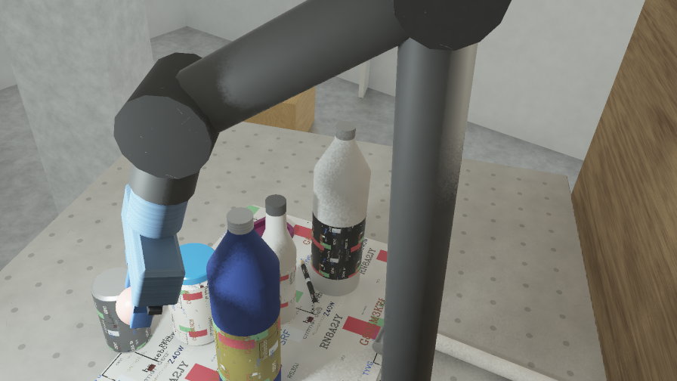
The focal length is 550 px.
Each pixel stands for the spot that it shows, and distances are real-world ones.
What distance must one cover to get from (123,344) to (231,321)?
253mm

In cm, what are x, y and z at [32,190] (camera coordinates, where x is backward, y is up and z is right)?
(-260.7, 0.2, -146.0)

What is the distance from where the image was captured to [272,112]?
2.871m

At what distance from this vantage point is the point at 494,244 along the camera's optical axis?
1080 millimetres

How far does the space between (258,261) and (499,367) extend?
0.422 m

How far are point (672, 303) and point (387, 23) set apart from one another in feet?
2.064

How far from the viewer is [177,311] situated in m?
0.798

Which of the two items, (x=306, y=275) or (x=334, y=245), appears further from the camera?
(x=306, y=275)

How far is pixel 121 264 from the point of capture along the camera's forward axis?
98.1 cm

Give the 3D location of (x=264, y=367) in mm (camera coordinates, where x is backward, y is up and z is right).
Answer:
(-724, -235, -98)

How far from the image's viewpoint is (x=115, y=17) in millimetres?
1939

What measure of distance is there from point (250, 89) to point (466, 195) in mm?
903

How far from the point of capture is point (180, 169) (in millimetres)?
411

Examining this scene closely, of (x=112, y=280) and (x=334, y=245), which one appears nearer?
(x=112, y=280)

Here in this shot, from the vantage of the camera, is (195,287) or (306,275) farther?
(306,275)

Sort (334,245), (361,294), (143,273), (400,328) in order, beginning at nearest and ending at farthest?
(143,273) < (400,328) < (334,245) < (361,294)

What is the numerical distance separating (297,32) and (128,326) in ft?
1.959

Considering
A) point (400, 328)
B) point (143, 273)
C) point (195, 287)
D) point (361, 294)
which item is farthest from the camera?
point (361, 294)

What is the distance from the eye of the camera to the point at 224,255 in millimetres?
627

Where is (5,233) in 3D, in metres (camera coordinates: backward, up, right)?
(-2.351, -0.187, -1.434)

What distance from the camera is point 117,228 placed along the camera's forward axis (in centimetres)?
105.7

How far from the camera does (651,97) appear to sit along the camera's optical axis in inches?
36.93

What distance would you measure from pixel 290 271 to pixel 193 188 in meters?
0.393
